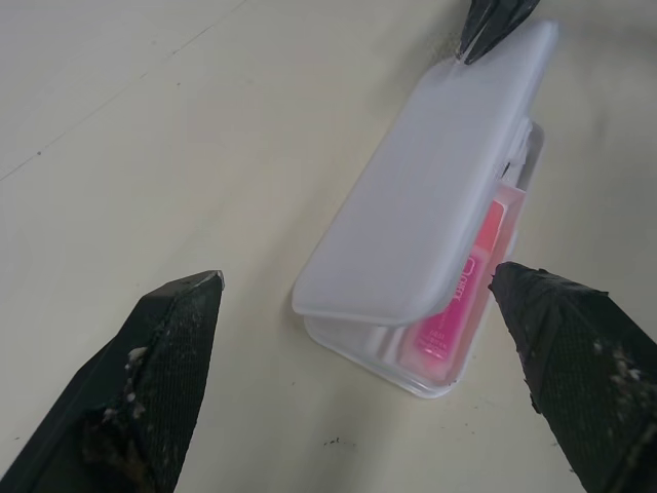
What is the true 3D distance from the spot at pixel (429, 46) to the spot at pixel (152, 91) in centimeters?
Answer:
21.3
Looking at this photo, what's the depth of the spot at pixel (67, 134) in centimeters?
Answer:
26.6
Next: the spot at pixel (429, 46) or the spot at pixel (364, 137), which is closer to the camera?
Answer:
spot at pixel (364, 137)
Not the pixel distance, the real one: how far is the spot at pixel (17, 178) from the spot at pixel (74, 405) in centimeters?
Answer:
25.7
